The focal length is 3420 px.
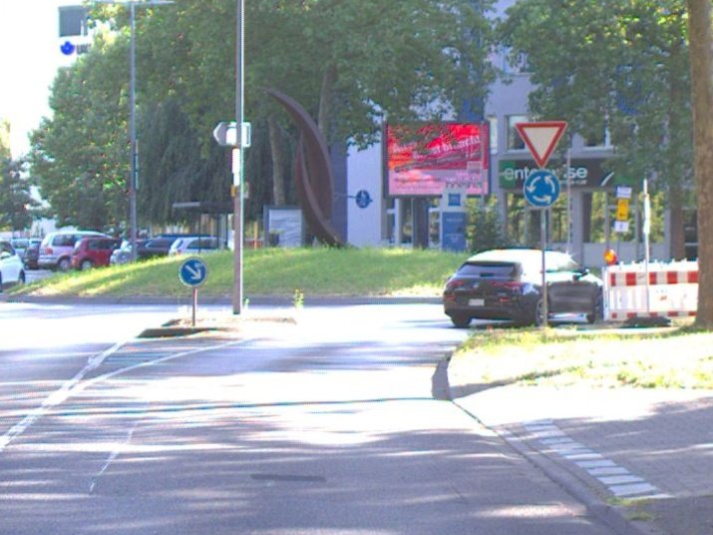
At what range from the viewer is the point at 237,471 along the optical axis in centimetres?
2196

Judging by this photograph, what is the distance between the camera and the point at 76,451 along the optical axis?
23756 millimetres

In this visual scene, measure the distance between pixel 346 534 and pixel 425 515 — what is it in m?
1.29

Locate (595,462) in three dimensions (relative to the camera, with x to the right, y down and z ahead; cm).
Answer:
(165, 134, 2359)

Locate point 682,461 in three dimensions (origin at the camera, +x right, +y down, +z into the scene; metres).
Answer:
(2.22, 1.32, 23.38)

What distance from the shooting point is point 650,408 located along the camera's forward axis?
2962 centimetres

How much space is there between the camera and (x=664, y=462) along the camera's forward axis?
2308 cm

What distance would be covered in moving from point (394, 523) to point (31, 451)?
5.63 meters

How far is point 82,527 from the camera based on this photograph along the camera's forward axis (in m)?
17.9

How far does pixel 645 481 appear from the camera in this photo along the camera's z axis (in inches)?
839

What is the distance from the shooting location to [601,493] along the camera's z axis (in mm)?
21055

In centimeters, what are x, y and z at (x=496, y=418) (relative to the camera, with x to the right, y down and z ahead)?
(117, 126, 2877)

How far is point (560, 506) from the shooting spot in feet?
65.7

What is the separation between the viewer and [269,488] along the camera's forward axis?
20896mm
